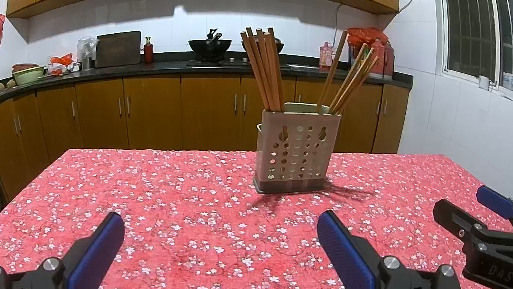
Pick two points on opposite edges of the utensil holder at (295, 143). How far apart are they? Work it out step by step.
Physical size ≈ 15.8 cm
Edge pixels: (294, 192), (300, 103)
Size in the image = √((300 − 294)² + (192 − 103)²) = 89 px
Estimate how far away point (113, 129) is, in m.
1.48
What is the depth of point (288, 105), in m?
0.40
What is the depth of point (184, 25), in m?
1.76
